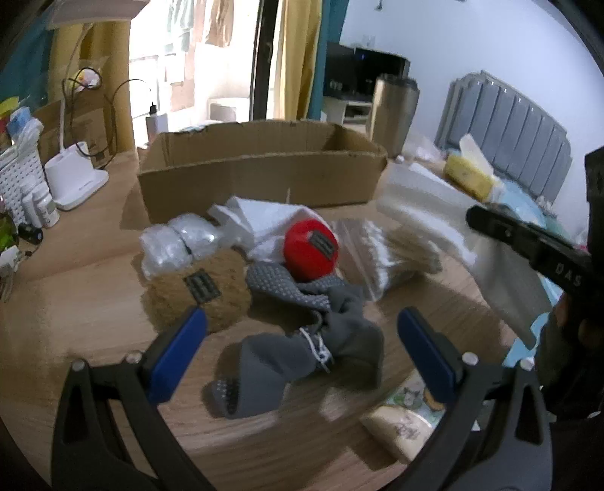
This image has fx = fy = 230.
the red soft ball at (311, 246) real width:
43 mm
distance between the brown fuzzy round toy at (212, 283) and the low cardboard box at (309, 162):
136 mm
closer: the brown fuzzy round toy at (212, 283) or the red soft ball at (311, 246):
the brown fuzzy round toy
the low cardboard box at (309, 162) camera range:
205 mm
